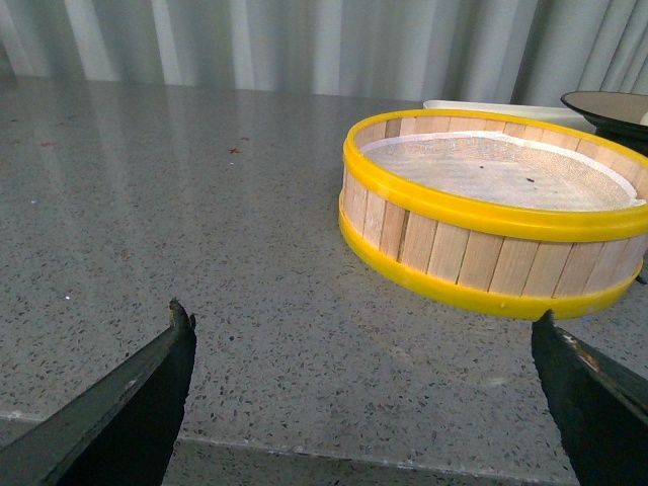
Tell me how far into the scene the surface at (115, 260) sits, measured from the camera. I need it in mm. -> 264
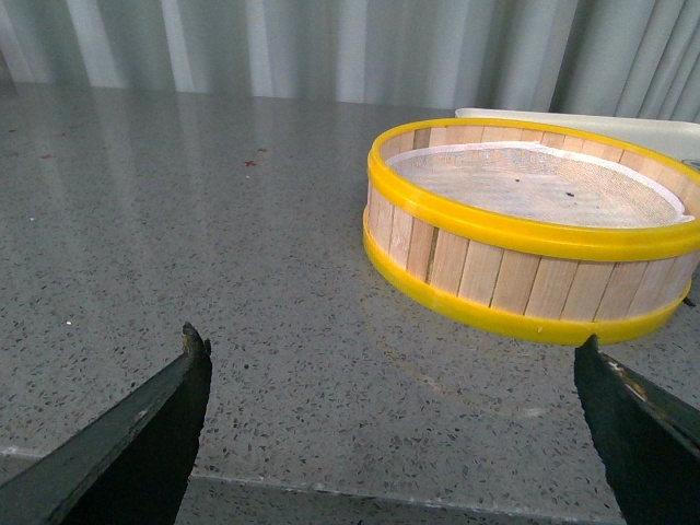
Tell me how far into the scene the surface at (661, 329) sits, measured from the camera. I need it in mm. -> 249
